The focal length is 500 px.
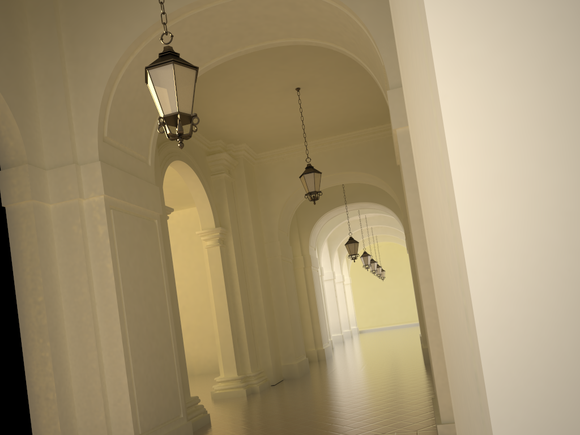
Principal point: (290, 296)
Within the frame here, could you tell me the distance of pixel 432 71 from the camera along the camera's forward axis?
93cm

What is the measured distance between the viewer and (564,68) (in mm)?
837

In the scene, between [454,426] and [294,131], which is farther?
[294,131]

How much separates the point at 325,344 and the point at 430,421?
1232 cm

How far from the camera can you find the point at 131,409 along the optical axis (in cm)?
606

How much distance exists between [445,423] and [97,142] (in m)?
5.28

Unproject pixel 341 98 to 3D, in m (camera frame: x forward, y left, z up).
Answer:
(11.47, -1.20, 4.59)

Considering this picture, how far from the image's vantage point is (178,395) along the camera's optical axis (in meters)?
7.32

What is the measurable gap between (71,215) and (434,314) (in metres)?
4.51

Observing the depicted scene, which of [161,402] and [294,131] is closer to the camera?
[161,402]

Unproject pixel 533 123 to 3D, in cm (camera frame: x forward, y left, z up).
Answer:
(85, -42, 30)

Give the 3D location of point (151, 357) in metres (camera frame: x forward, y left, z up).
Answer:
(6.70, 1.87, -0.82)

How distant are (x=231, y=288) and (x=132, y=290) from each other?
6439mm

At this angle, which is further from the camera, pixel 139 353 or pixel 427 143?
pixel 139 353

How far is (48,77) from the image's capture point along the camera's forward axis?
20.5 ft

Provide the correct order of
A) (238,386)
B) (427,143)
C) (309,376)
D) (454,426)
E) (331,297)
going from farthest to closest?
(331,297), (309,376), (238,386), (454,426), (427,143)

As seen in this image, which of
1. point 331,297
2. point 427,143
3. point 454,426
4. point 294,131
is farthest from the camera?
point 331,297

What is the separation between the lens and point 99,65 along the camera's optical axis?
620 cm

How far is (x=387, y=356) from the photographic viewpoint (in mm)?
16640

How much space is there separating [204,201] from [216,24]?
20.5 feet

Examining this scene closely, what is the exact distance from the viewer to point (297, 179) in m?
14.3

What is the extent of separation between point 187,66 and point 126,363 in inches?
141

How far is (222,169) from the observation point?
13.1m
